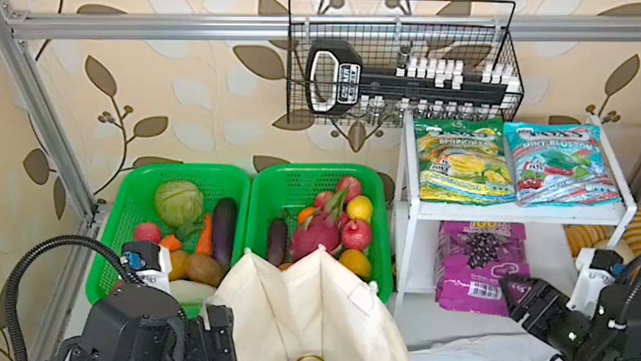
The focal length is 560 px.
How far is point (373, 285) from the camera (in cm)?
74.9
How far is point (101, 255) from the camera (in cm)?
54.1
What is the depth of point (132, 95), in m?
1.05
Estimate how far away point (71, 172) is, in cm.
117.3
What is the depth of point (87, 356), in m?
0.44
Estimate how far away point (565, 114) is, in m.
1.08
